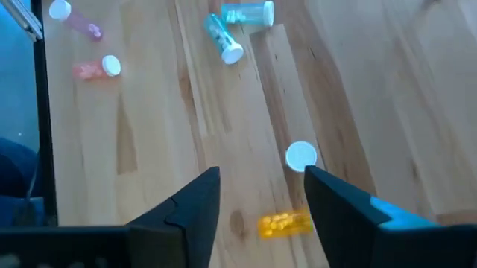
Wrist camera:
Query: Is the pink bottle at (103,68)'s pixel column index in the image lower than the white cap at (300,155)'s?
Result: Yes.
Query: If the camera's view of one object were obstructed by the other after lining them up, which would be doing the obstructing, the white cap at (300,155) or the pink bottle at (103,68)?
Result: The white cap.
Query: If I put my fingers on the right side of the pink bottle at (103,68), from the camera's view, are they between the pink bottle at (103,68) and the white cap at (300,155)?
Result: Yes.
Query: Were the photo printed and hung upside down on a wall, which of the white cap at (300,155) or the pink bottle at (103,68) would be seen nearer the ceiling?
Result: The white cap.
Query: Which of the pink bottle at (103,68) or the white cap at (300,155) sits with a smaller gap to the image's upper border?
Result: The pink bottle.
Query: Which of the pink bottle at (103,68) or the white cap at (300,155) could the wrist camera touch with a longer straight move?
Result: The pink bottle.
